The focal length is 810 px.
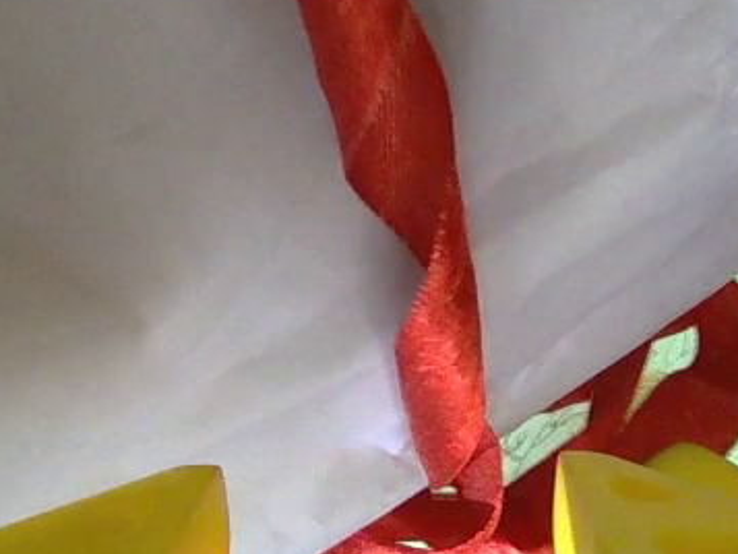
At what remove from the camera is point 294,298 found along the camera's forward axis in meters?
0.113

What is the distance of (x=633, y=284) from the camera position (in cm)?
14.6

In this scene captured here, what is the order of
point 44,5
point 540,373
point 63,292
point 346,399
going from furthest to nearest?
point 540,373 > point 346,399 > point 63,292 > point 44,5

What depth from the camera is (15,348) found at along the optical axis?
0.328 ft

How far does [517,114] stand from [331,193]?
0.027 metres

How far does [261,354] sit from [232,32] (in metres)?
0.050

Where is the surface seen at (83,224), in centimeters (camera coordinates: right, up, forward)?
(-3.3, 0.6, 9.2)

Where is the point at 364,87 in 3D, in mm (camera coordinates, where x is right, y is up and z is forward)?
(0, 20, 86)

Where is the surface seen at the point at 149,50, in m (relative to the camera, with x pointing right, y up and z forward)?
(-0.023, 0.023, 0.081)

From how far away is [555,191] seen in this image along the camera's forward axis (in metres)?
0.117

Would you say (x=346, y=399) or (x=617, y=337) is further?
(x=617, y=337)

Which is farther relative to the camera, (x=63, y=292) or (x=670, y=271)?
(x=670, y=271)

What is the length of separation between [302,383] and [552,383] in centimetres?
5.5

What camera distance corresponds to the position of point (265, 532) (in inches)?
5.80

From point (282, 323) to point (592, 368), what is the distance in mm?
72

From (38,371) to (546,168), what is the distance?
0.073 metres

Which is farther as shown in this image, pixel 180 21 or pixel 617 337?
pixel 617 337

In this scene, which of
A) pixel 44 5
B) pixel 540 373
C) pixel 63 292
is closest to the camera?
pixel 44 5

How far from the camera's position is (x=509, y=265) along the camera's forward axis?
12.3cm

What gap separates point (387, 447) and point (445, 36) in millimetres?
77

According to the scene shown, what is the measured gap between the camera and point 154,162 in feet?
0.296

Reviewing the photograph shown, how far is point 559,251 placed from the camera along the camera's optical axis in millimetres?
126

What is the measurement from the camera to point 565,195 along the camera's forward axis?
11.8 cm
